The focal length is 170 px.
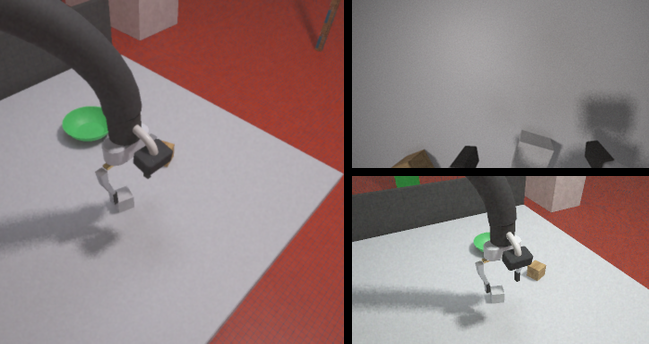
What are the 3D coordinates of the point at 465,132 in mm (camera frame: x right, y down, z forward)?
(-42, 55, 191)

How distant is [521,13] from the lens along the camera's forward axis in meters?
0.173

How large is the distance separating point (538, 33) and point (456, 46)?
90 mm

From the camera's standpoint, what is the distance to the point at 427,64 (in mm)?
194

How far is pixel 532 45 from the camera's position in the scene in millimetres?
173

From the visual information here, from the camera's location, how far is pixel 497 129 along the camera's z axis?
0.605 feet

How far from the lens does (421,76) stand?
196 millimetres

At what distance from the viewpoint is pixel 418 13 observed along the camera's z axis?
0.635 feet

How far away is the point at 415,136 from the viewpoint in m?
0.205

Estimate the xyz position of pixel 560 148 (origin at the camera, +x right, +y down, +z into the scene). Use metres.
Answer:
(0.066, 0.072, 0.174)

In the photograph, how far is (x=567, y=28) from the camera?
0.543ft

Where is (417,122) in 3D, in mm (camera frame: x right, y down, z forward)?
(-109, 47, 202)

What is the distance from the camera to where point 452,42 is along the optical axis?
0.187 m
